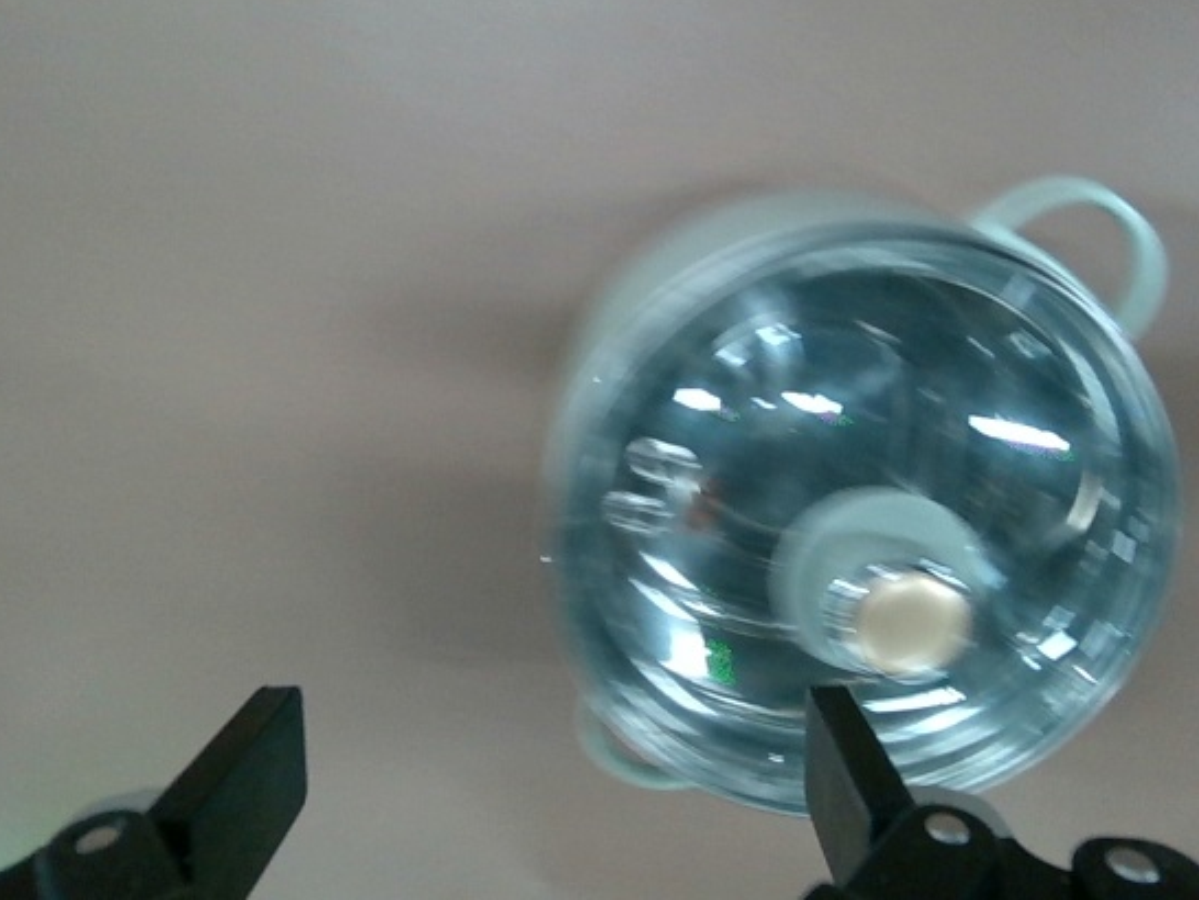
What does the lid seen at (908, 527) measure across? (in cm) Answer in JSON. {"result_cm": 24.3}
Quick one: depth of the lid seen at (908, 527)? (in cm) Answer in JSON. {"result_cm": 28.6}
